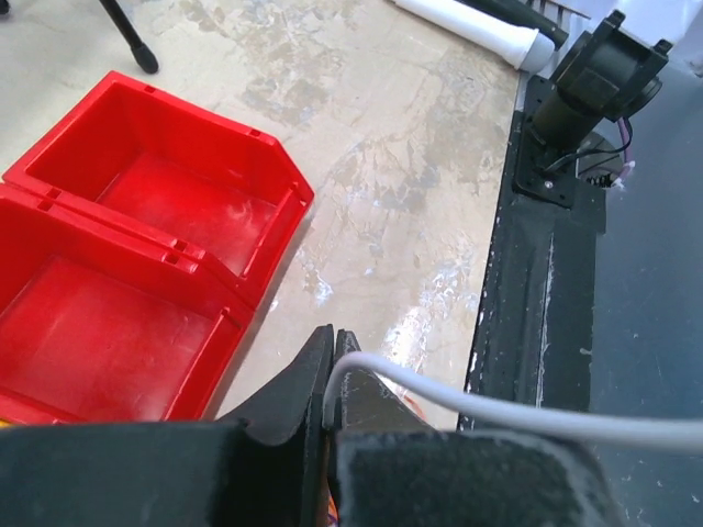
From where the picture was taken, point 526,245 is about seventeen inches away.
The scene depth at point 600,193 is nineteen inches.
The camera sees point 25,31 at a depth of seventeen inches.
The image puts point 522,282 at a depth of sixteen inches.
